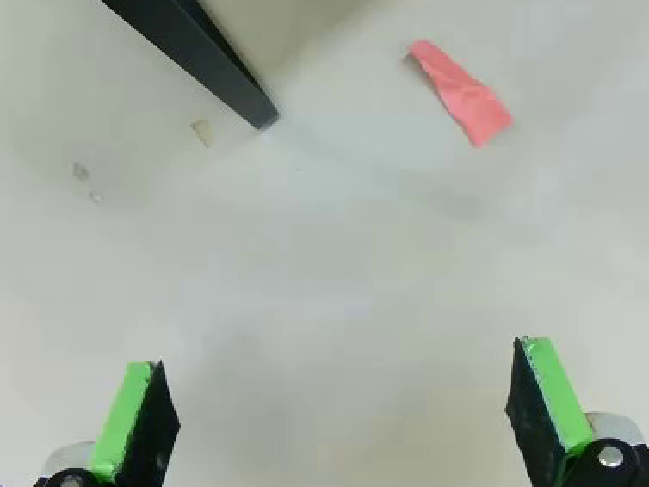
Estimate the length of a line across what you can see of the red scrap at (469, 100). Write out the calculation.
Real span ≈ 4.7 cm
Edge pixels: (427, 42), (495, 135)
Apparent span = √((495 - 427)² + (135 - 42)²) = 115 px
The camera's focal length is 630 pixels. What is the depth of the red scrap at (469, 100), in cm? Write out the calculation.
Depth = focal length × real span / apparent span = 630 × 4.7 / 115 = 25.7 cm
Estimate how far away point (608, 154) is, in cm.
22.7
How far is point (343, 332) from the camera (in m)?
0.24
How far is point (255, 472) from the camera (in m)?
0.24
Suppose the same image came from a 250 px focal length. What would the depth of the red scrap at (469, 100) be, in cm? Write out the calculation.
Depth = focal length × real span / apparent span = 250 × 4.7 / 115 = 10.2 cm
